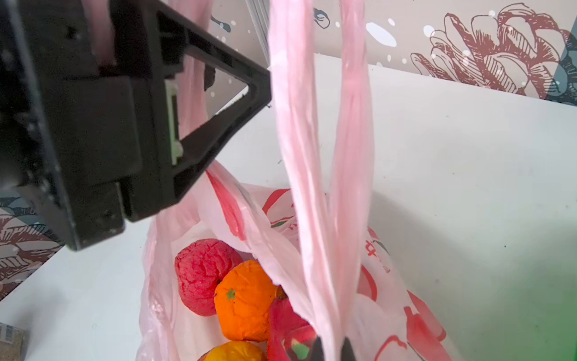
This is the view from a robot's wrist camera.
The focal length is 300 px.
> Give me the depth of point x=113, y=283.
Approx. 42.2 cm
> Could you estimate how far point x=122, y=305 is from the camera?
Approx. 39.6 cm
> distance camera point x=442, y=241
Approx. 31.5 cm
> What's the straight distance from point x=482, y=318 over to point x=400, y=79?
Approx. 38.3 cm
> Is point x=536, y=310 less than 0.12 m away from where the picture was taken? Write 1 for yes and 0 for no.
0
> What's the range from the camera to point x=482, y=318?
Approx. 25.9 cm
